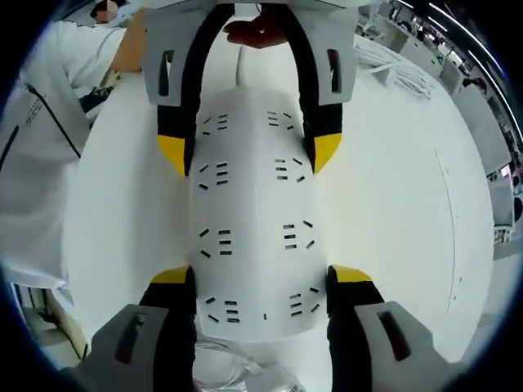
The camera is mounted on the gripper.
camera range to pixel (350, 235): 13.0 cm.
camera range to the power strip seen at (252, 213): 10.4 cm.
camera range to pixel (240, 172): 11.2 cm.
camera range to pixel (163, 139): 9.6 cm.
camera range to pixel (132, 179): 13.8 cm.
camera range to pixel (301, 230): 10.7 cm.
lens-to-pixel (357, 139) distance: 15.9 cm.
